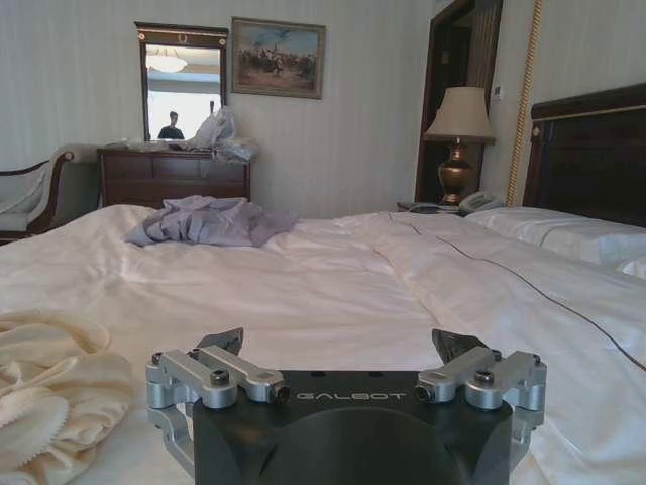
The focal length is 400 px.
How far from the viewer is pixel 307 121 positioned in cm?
360.2

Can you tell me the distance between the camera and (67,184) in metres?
2.88

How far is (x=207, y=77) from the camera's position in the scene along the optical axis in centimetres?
339.5

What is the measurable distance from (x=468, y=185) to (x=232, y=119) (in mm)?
1865

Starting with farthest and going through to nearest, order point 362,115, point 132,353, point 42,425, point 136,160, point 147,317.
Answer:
1. point 362,115
2. point 136,160
3. point 147,317
4. point 132,353
5. point 42,425

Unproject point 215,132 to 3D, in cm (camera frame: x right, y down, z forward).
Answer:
(-79.9, -87.2, 306.8)

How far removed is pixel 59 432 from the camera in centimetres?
33.9

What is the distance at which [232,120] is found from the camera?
3144mm

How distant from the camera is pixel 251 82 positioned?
3.46 meters

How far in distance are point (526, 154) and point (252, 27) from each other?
2489mm

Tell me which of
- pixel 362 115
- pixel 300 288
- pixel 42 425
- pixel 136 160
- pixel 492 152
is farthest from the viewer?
pixel 362 115

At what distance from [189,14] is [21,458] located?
12.281 feet

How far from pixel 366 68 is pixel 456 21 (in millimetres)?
814

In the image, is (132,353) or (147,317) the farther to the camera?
(147,317)

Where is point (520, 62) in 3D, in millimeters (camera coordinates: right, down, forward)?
(1152, -1045, 2238)

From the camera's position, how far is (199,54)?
10.963ft

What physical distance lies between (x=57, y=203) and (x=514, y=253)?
3034 millimetres

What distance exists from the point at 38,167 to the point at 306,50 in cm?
251.7

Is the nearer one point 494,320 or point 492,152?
point 494,320

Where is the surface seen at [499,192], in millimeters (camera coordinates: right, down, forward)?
(1113, -325, 2428)

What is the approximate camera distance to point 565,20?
1903 millimetres

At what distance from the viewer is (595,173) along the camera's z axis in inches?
65.66

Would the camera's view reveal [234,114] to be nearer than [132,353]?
No
